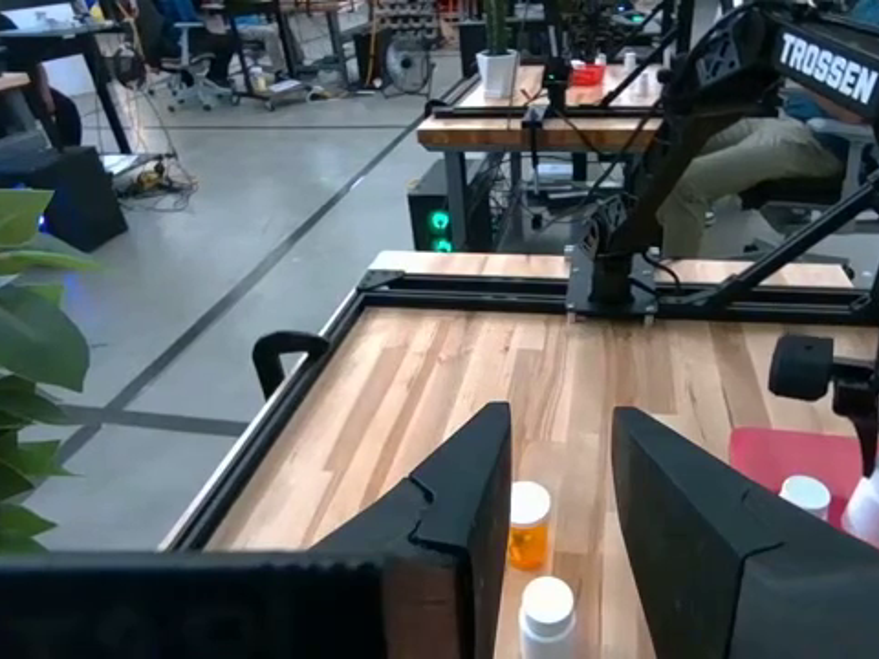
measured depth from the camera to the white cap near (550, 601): 40.9 cm.
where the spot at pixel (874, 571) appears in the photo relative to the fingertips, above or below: Below.
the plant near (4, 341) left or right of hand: Left.
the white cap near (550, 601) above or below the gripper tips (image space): Below.
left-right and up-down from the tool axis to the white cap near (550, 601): 1.3 cm to the right, 25.8 cm down.
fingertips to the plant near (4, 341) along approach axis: 5.9 cm.
